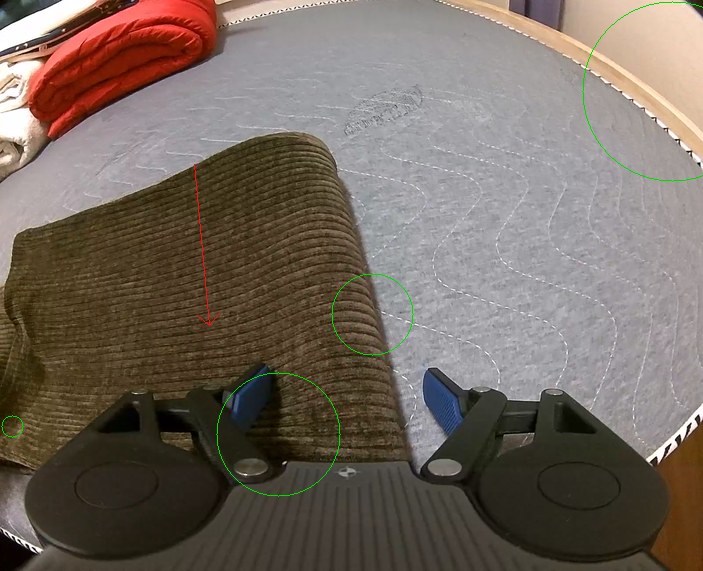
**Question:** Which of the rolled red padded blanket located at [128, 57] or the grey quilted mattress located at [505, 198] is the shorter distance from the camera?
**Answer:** grey quilted mattress

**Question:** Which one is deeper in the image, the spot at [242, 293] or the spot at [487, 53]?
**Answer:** spot at [487, 53]

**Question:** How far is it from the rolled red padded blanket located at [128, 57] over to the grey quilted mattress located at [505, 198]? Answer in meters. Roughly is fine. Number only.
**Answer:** 0.92

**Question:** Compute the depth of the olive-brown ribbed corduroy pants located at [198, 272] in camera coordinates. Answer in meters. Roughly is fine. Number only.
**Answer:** 0.17

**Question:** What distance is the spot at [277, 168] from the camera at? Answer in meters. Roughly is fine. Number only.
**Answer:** 0.18

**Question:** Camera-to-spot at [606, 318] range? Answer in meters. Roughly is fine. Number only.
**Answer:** 0.18

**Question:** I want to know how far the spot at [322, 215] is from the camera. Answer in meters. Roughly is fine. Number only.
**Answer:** 0.16

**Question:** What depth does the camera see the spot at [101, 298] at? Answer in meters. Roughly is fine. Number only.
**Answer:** 0.17

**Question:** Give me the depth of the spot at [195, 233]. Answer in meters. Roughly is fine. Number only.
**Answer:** 0.18

